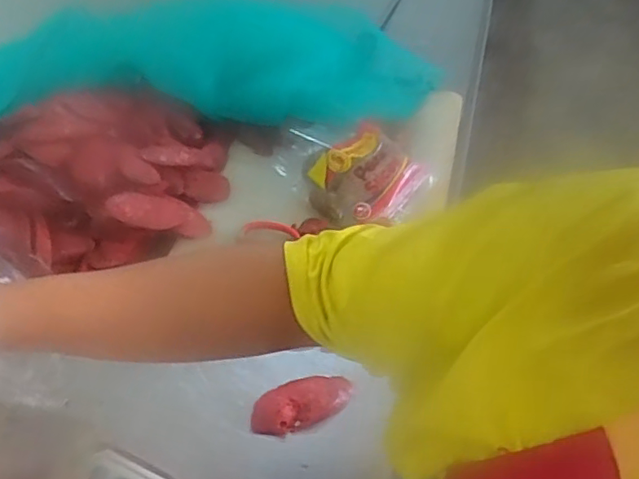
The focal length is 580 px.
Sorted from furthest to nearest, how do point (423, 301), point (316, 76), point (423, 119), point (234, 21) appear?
point (316, 76), point (234, 21), point (423, 119), point (423, 301)

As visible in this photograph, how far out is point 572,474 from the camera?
22.4 cm

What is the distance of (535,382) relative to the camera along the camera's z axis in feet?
0.81

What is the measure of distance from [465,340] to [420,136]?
22.10 inches

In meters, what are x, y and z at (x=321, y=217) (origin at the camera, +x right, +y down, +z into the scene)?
(0.002, -0.027, 0.706)

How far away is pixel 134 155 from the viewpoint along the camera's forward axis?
2.251 feet

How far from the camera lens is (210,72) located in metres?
1.13

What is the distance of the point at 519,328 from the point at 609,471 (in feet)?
0.21

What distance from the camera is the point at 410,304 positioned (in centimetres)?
31.3

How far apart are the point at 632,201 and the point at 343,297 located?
0.16m

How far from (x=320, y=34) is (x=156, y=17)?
0.962 ft

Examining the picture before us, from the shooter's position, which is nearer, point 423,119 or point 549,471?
point 549,471

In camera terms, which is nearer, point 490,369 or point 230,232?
point 490,369

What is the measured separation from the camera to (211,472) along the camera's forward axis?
1.653 feet

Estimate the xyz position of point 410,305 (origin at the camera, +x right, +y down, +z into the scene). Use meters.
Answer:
(0.049, 0.036, 0.314)

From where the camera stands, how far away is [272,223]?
2.236 feet

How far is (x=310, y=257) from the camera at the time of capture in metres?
0.37

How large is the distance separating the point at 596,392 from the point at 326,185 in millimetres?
505

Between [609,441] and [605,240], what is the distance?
0.08 metres

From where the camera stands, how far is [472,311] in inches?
11.51

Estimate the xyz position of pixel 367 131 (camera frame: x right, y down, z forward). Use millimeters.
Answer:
(62, -141, 759)

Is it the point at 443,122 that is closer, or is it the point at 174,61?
the point at 443,122

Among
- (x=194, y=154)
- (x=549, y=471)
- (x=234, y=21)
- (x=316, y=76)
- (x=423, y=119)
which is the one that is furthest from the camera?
(x=316, y=76)
